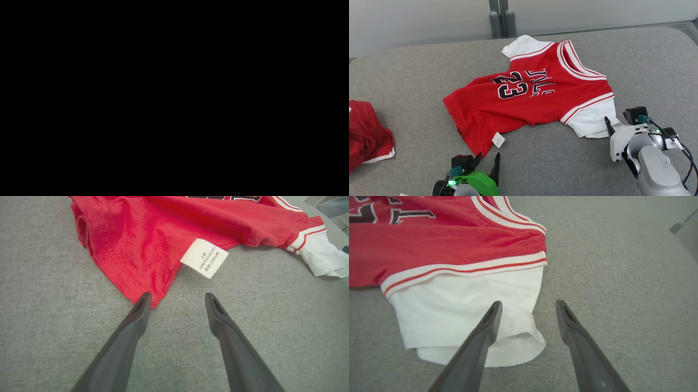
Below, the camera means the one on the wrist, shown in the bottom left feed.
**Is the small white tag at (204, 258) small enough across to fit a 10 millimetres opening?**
No

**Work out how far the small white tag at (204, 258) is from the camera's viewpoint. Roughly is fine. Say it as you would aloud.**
One hundred four millimetres

